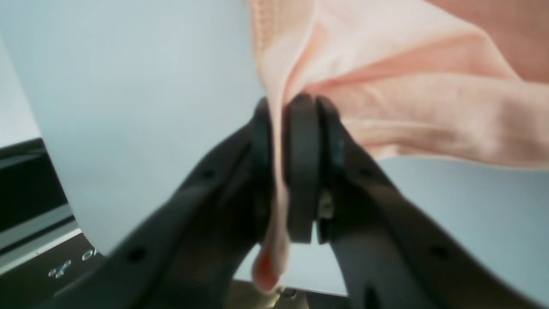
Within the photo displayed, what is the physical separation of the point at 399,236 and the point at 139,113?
250mm

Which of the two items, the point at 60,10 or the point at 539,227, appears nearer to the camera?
the point at 539,227

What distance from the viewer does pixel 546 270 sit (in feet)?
0.458

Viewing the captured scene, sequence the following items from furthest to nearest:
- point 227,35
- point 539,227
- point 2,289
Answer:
point 2,289 > point 227,35 > point 539,227

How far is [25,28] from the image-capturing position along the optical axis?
0.317 metres

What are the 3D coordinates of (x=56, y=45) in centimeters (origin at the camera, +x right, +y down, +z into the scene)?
(-18.7, -9.4, 30.2)

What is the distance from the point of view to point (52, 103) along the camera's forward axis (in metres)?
0.333

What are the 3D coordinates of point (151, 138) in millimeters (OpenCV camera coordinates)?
(-96, -13, 277)

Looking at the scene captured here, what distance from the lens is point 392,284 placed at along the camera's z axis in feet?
0.218

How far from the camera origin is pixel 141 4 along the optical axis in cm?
23.3

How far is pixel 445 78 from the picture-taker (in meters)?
0.128

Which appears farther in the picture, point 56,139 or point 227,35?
point 56,139

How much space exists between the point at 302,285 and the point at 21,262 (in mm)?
856

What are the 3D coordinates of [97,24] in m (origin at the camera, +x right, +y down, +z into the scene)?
(-0.134, -0.099, 0.265)

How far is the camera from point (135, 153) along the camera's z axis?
0.296 meters

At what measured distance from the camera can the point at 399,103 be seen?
0.439 ft

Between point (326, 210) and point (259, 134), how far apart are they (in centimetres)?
2.9

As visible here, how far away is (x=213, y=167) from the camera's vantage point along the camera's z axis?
0.090 meters

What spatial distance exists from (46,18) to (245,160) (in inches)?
11.75

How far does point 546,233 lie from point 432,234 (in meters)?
0.108

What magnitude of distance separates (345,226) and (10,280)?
98.6cm

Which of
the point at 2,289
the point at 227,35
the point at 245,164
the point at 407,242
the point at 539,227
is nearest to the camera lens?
the point at 407,242
